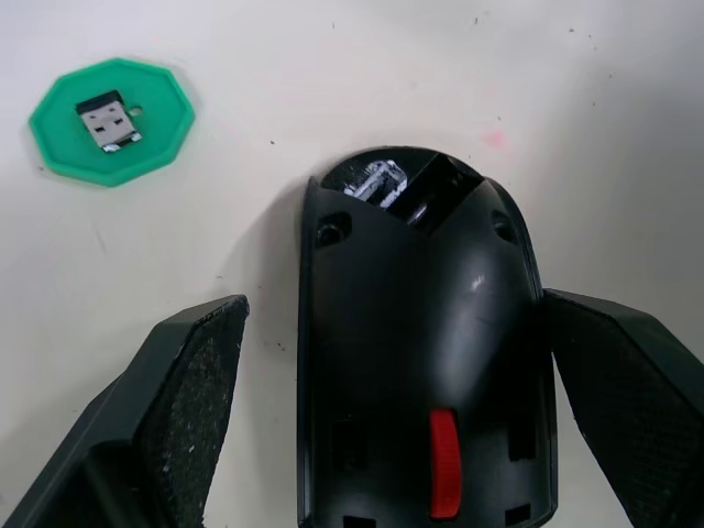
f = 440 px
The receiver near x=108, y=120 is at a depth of 13cm.
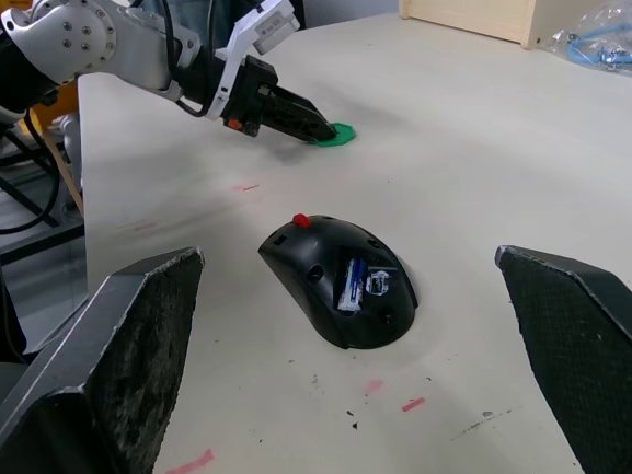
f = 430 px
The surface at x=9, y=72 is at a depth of 30cm.
